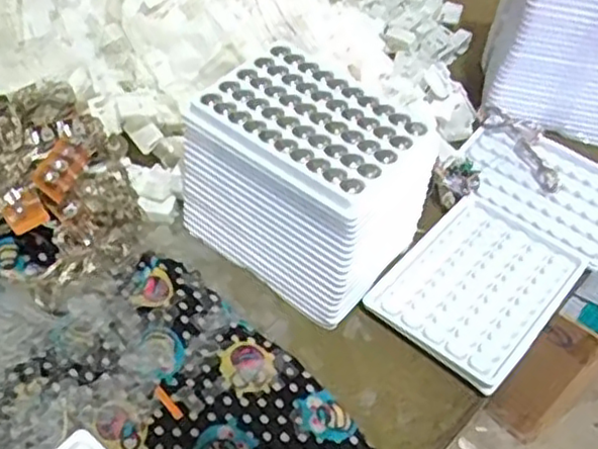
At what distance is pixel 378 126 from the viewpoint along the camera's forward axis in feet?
1.359

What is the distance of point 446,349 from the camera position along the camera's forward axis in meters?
0.421

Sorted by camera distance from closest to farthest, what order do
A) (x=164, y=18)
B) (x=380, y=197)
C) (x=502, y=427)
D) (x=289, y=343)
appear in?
1. (x=380, y=197)
2. (x=289, y=343)
3. (x=164, y=18)
4. (x=502, y=427)

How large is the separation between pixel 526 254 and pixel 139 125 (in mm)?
280

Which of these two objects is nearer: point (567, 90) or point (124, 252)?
point (124, 252)

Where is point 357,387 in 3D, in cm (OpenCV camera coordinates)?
(3.4, 9.5, 40.9)

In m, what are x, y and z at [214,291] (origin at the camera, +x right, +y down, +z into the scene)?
(-0.053, 0.043, 0.446)

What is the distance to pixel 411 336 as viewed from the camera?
42.9 cm

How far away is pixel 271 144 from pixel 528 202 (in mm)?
217

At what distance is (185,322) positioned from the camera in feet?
1.400

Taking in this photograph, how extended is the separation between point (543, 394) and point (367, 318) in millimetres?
716

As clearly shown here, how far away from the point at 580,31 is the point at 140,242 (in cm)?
34.5

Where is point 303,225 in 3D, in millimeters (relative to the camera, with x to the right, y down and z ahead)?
(3, 0, 405)

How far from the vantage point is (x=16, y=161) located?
41.6 cm

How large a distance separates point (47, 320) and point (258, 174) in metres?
0.151

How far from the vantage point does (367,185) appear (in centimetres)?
38.0

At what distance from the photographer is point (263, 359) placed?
1.366 feet

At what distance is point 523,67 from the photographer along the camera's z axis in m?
0.537

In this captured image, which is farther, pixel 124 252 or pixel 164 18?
pixel 164 18

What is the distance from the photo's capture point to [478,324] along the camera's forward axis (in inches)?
17.22

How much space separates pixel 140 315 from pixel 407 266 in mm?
173

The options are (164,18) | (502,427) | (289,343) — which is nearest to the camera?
(289,343)

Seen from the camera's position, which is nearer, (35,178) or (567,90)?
(35,178)
